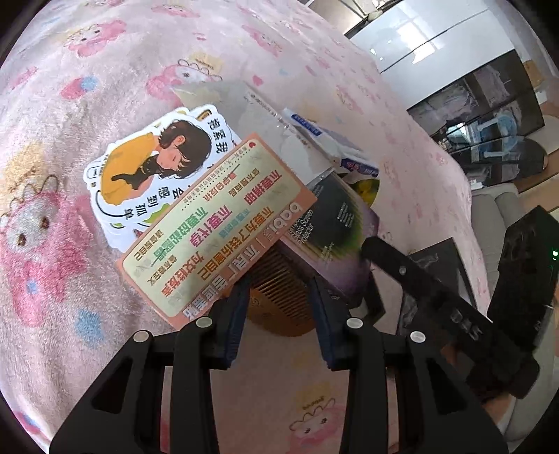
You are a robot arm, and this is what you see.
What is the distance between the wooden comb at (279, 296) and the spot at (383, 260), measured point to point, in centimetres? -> 7.3 cm
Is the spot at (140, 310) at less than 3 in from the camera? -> no
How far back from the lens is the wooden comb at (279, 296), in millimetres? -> 133 mm
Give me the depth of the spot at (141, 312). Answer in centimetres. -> 9.5 cm
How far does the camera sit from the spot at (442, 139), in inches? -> 56.5 in
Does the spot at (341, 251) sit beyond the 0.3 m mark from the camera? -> no
